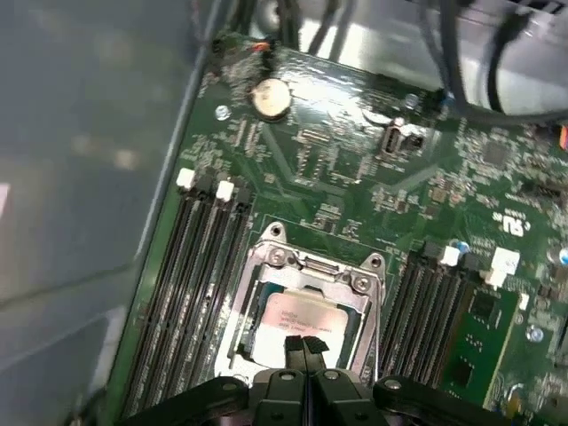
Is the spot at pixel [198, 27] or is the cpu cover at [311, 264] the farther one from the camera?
the cpu cover at [311, 264]

